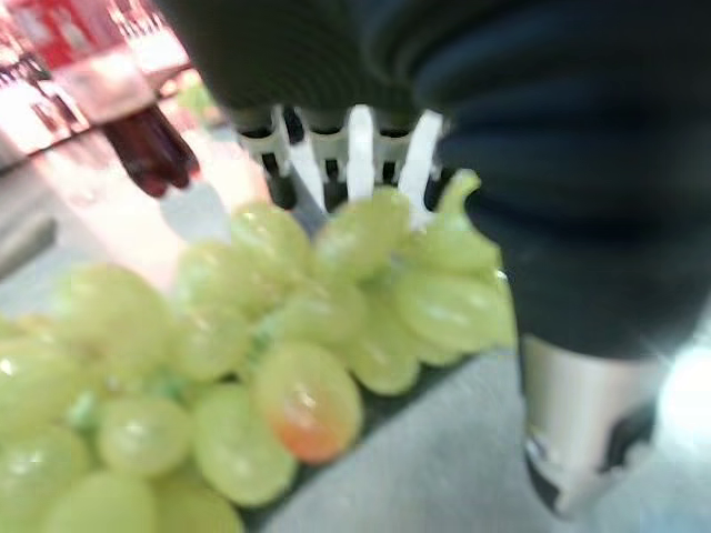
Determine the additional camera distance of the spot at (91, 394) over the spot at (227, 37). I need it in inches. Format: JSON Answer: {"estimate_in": 0.9}
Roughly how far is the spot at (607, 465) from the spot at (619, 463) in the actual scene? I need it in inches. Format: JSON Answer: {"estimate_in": 0.1}
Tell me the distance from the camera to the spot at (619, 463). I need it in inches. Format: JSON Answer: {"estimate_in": 2.9}
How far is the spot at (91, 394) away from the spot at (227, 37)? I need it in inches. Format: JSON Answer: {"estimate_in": 3.5}
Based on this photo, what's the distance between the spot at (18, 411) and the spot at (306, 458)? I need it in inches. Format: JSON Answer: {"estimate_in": 2.8}
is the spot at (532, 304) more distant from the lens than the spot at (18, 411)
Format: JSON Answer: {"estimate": false}
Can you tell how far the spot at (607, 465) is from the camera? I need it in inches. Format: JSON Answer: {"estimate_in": 2.9}
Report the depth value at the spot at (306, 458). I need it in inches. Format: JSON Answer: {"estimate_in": 3.2}
